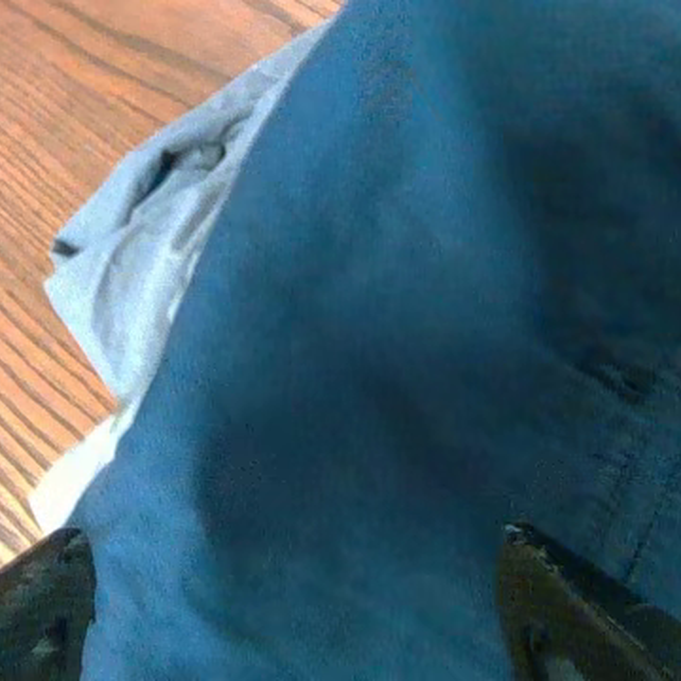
**Question:** Estimate how far the navy fabric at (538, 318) sits to the left or right of the gripper tips. In cm, please. Digits only. Count right as positive.
**Answer:** 7.2

**Question:** How far ahead of the fingertips is the navy fabric, measured along the gripper's pointing direction, in cm? Digits only.
**Answer:** 9.4

